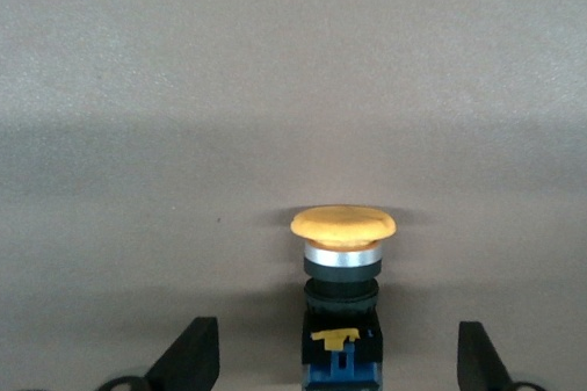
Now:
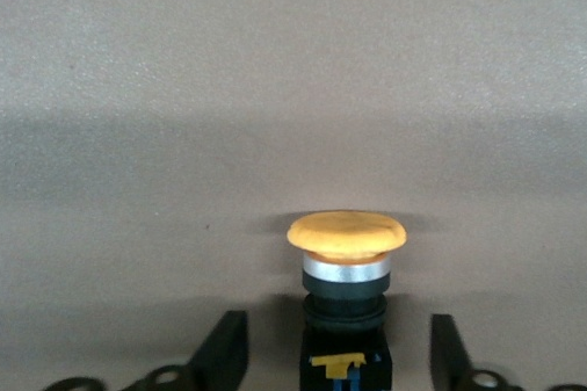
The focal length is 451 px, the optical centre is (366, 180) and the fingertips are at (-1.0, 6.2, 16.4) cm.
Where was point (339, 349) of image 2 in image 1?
[336, 325]
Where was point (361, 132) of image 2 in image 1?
[356, 135]
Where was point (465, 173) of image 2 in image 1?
[449, 172]
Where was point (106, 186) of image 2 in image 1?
[128, 183]
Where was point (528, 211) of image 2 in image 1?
[506, 206]
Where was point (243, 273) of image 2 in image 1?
[250, 261]
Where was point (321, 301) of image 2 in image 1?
[321, 283]
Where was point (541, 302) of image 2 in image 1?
[519, 288]
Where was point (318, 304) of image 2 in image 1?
[318, 286]
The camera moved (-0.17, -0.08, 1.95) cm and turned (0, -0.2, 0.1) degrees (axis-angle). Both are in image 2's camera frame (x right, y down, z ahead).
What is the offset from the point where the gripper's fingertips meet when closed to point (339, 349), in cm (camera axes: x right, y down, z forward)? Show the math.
Match in image 1: (336, 325)
Lens distortion: small
Corrected for the turn = (336, 325) rotated by (0, 0.2, -0.1) degrees = (338, 325)
Disparity in y = 325 - 349 = -24 px
Pixels from centre = 325 - 180 = 145 px
Depth = (focal length · move down - pixels from centre · move ahead) / disparity = (451 · (-0.08) - 145 · 1.95) / (-24) = (-36.08 - 282.75) / (-24) = -318.83 / (-24) = 13.3 cm
Right of the camera = (x - centre x) · depth / focal length = (339 - 366) · 13.3 / 451 = -0.8 cm
Down from the camera = (y - centre y) · depth / focal length = (349 - 180) · 13.3 / 451 = 5.0 cm
Offset = (right, down, depth) - fingertips = (-0.8, 5.0, 13.3) - (-1.0, 6.2, 16.4) = (0.2, -1.2, -3.1) cm
Between the fingers? maybe
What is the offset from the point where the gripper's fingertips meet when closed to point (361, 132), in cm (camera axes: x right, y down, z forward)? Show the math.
Match in image 1: (356, 135)
Lens distortion: small
Corrected for the turn = (356, 135) rotated by (0, 0.2, -0.1) degrees = (357, 135)
Disparity in x = 357 - 361 = -4 px, too small to triangulate
Depth ≈ 16.2 cm
Right of the camera = (x - centre x) · depth / focal length = (361 - 366) · 16.2 / 451 = -0.2 cm
Down from the camera = (y - centre y) · depth / focal length = (132 - 180) · 16.2 / 451 = -1.7 cm
Offset = (right, down, depth) - fingertips = (-0.2, -1.7, 16.2) - (-1.0, 6.2, 16.4) = (0.8, -7.9, -0.2) cm
Between the fingers? no
